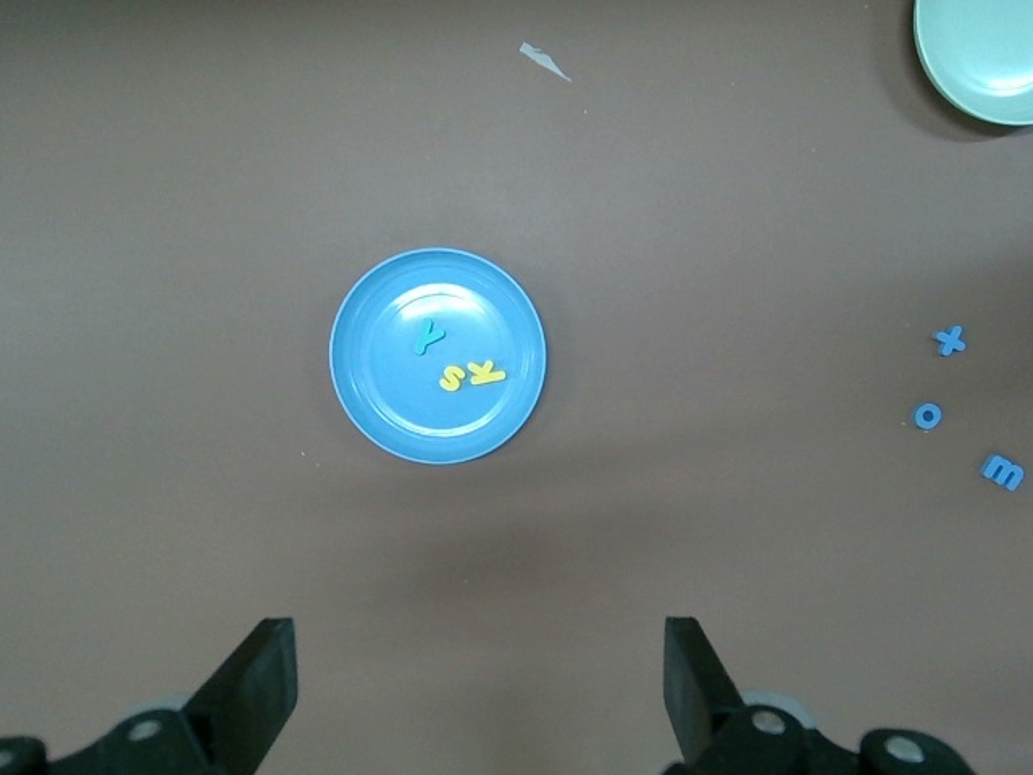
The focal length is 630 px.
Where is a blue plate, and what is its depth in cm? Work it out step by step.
Position in the image: (436, 338)
Edge pixels: (438, 247), (438, 462)
Apparent span = 462 − 247 = 215 px
Physical span ≈ 19.8 cm
Depth = focal length × physical span / apparent span = 630 × 19.8 / 215 = 58.0 cm
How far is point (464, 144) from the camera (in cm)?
57.2
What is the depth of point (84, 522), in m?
0.61
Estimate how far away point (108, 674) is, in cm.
62.5
